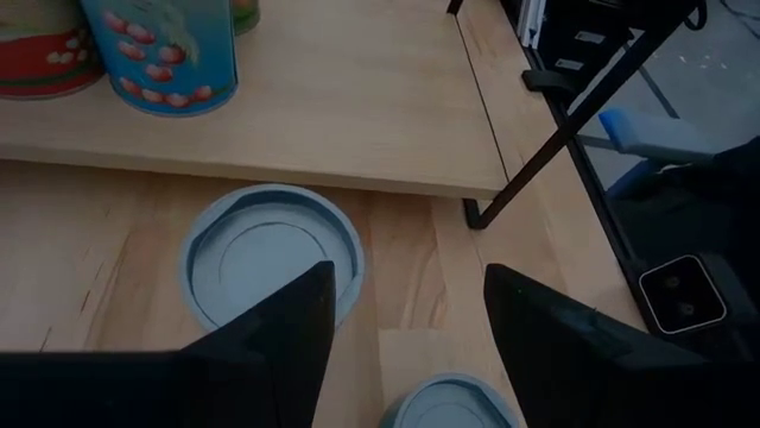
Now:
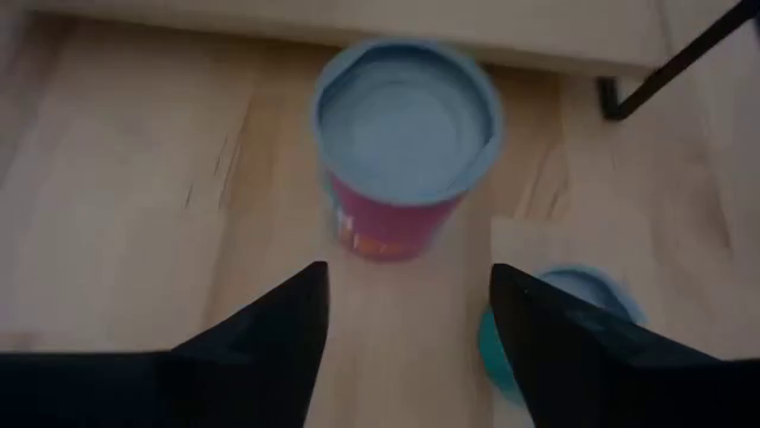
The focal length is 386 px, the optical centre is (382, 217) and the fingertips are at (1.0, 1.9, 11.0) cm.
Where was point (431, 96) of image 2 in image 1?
[301, 235]
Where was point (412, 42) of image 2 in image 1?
[281, 187]
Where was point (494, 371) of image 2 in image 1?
out of view
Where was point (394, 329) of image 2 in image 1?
out of view
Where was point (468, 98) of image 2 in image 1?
[336, 235]
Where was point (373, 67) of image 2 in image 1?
[244, 212]
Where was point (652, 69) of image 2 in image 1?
[497, 191]
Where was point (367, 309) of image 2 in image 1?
out of view
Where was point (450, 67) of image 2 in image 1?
[316, 207]
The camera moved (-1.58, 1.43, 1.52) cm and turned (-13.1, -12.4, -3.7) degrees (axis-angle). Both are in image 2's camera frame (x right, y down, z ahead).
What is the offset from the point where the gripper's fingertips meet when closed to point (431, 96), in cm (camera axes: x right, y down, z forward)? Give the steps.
Match in image 1: (301, 235)
Lens distortion: small
With the camera's turn undone = (301, 235) rotated by (13.1, 12.4, 3.7) degrees = (387, 144)
Disparity in y = 144 − 96 = 48 px
Pixels from centre = 144 − 217 = -73 px
Depth = (focal length × move down − pixels from centre × move ahead) / disparity = (386 × 1.43 − (-73) × 1.52) / 48 = (551.98 − (-110.96)) / 48 = 662.94 / 48 = 13.8 cm
Right of the camera = (x − centre x) × depth / focal length = (431 − 382) × 13.8 / 386 = 1.8 cm
Down from the camera = (y − centre y) × depth / focal length = (96 − 217) × 13.8 / 386 = -4.3 cm
From the fingertips = (right, down, depth) − fingertips = (1.8, -4.3, 13.8) − (1.0, 1.9, 11.0) = (0.8, -6.2, 2.8) cm
Between the fingers? no
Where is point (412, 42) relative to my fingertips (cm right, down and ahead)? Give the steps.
Match in image 1: (281, 187)
Lens distortion: small
With the camera's turn undone = (281, 187) rotated by (13.1, 12.4, 3.7) degrees = (369, 93)
Disparity in y = 93 − 42 = 51 px
Pixels from centre = 93 − 217 = -124 px
Depth = (focal length × move down − pixels from centre × move ahead) / disparity = (386 × 1.43 − (-124) × 1.52) / 51 = (551.98 − (-188.48)) / 51 = 740.46 / 51 = 14.5 cm
Right of the camera = (x − centre x) × depth / focal length = (412 − 382) × 14.5 / 386 = 1.1 cm
Down from the camera = (y − centre y) × depth / focal length = (42 − 217) × 14.5 / 386 = -6.6 cm
From the fingertips = (right, down, depth) − fingertips = (1.1, -6.6, 14.5) − (1.0, 1.9, 11.0) = (0.1, -8.5, 3.5) cm
Between the fingers? no
